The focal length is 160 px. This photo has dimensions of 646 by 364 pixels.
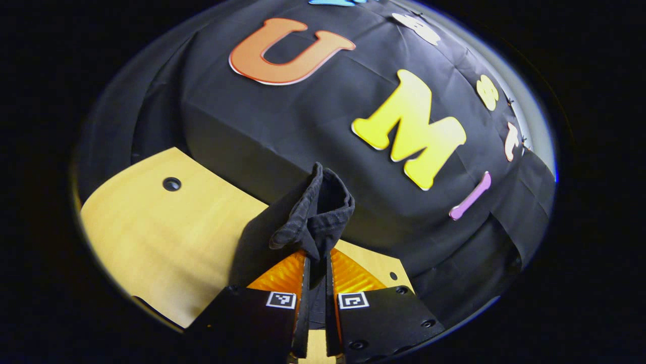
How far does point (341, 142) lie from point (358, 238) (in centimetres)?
38.8

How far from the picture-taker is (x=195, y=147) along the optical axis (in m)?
0.38

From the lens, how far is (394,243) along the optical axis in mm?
589

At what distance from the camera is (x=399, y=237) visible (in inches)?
22.30

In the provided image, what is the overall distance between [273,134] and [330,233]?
34.4 centimetres

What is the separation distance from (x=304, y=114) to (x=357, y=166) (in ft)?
0.67

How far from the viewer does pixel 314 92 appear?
0.34m

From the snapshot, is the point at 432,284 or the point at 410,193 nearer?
the point at 410,193

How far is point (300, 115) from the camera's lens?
366 millimetres

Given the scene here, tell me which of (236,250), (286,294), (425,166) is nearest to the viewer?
(286,294)

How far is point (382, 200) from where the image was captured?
460 millimetres

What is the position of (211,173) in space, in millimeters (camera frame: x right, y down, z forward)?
(-338, -40, 409)

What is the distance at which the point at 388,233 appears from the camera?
544mm

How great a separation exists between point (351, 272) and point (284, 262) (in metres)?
0.05

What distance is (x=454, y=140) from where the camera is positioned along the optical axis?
37.9 centimetres

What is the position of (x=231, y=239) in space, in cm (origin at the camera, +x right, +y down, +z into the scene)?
(-19.6, 13.3, 28.9)

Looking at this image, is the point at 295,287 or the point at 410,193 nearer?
the point at 295,287

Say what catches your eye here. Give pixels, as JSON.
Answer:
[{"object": "bunched cuffs", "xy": [315, 209]}, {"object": "table", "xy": [161, 238]}]
